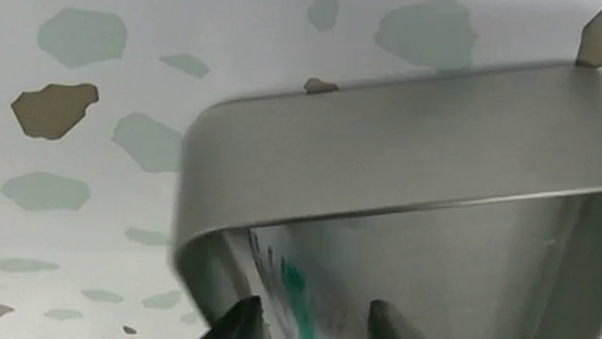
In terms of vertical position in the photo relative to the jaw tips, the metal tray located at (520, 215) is further up.
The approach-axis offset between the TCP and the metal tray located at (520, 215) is 1.6 cm.
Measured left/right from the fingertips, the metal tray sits 4.8 cm to the right.
